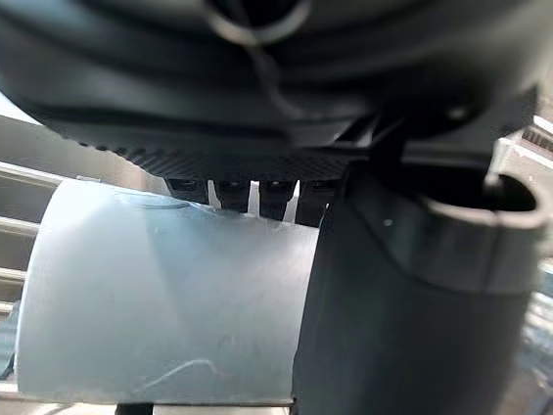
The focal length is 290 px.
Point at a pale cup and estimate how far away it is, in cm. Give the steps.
Position in the image: (161, 303)
Edge pixels: (147, 402), (180, 201)
Apparent size = √((180 − 147)² + (402 − 201)²) = 204 px
Actual size ≈ 5.7 cm
Distance from the camera = focal length × actual size / apparent size = 290 × 5.7 / 204 = 8.1 cm
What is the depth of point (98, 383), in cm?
7.3
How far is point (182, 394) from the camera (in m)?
0.08
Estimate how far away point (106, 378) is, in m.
0.07
